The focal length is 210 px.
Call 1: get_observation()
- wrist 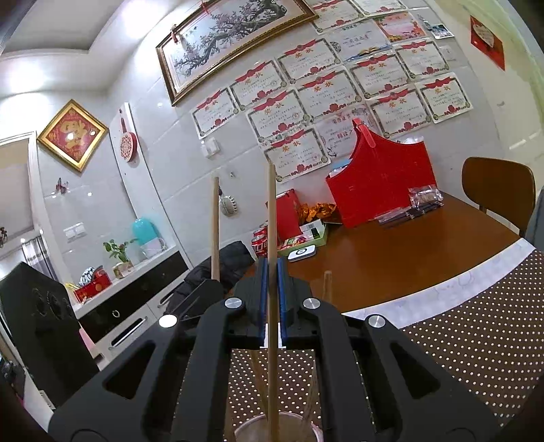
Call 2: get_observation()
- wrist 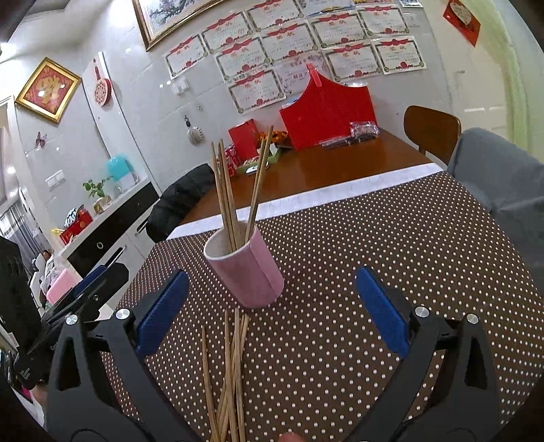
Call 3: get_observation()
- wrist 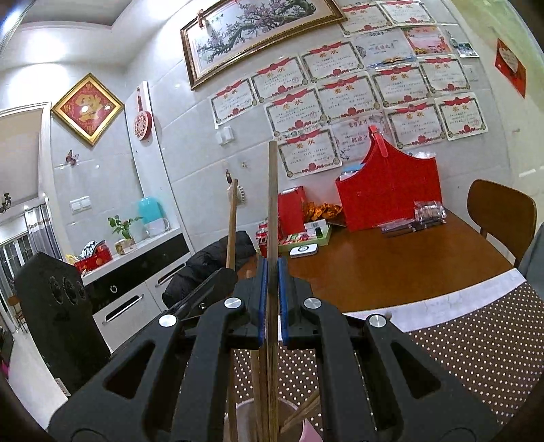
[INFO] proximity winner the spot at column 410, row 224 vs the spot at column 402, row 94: spot at column 410, row 224
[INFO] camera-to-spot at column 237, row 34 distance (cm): 88.1
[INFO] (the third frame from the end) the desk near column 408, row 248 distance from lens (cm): 43.8
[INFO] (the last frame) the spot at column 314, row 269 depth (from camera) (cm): 59.5
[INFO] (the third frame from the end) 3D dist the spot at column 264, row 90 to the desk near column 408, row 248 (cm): 91.0
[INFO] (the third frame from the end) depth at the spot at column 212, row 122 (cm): 104.4
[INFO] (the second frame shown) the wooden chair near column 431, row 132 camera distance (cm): 62.5
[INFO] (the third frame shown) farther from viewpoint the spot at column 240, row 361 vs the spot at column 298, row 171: spot at column 298, row 171
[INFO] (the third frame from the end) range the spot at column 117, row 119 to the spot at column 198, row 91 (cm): 87.3
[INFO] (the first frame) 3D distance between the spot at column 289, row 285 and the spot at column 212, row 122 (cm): 113.0
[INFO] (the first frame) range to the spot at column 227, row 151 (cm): 106.2
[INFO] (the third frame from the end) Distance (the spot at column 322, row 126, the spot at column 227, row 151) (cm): 50.1
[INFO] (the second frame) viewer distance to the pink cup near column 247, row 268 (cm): 25.7
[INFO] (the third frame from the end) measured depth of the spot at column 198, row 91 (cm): 101.9
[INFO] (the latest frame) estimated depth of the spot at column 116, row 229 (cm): 108.8
